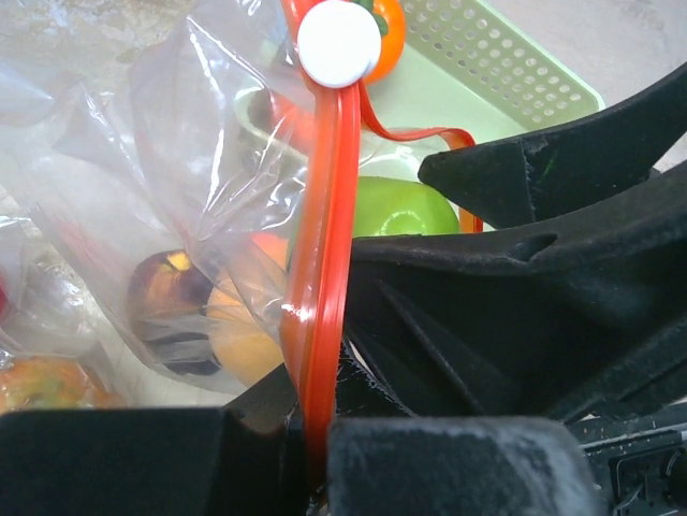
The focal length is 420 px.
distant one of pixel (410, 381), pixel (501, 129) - pixel (501, 129)
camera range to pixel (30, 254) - 28.5 centimeters
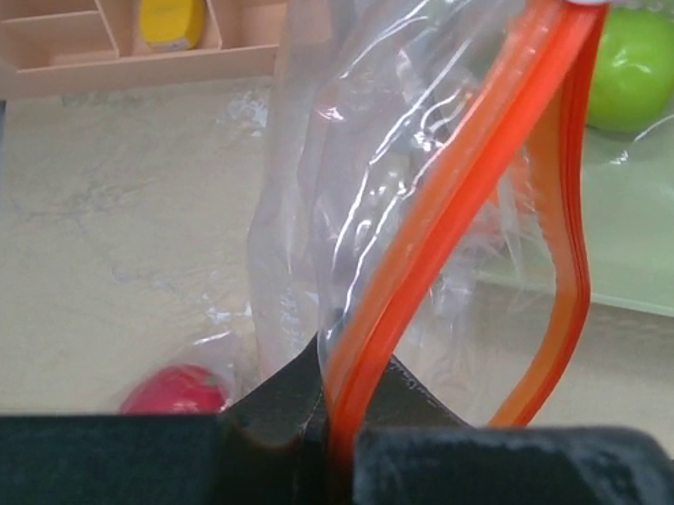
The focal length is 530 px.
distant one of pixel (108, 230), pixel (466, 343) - pixel (108, 230)
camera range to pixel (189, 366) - 34.2 centimeters
